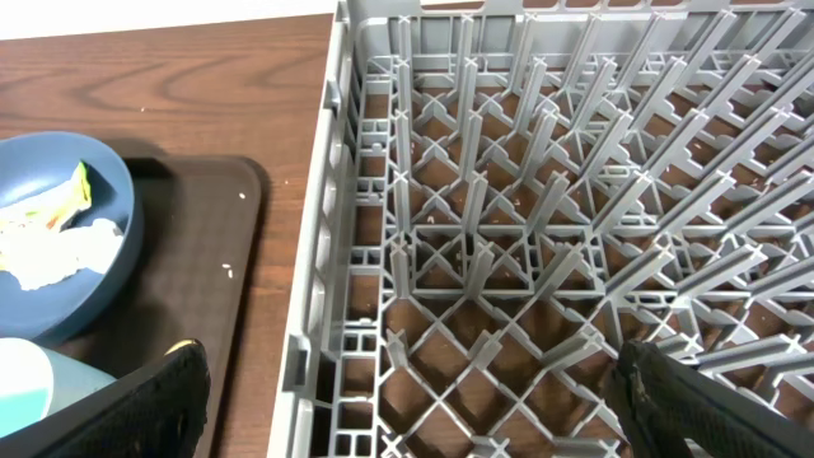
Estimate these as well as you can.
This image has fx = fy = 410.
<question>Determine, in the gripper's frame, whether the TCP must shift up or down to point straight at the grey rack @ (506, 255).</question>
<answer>Down.</answer>
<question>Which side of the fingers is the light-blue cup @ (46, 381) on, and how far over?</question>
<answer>Left by 209 mm.</answer>
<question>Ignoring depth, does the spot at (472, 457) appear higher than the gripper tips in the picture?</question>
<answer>No.</answer>
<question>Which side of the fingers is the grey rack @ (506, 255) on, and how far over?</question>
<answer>Right by 79 mm.</answer>
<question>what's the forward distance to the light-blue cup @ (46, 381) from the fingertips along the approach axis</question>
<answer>107 mm.</answer>
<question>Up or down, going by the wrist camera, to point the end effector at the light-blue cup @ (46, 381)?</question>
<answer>Down.</answer>
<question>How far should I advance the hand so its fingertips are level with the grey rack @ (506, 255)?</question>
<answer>210 mm.</answer>
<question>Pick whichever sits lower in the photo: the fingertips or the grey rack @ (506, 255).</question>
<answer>The fingertips.</answer>
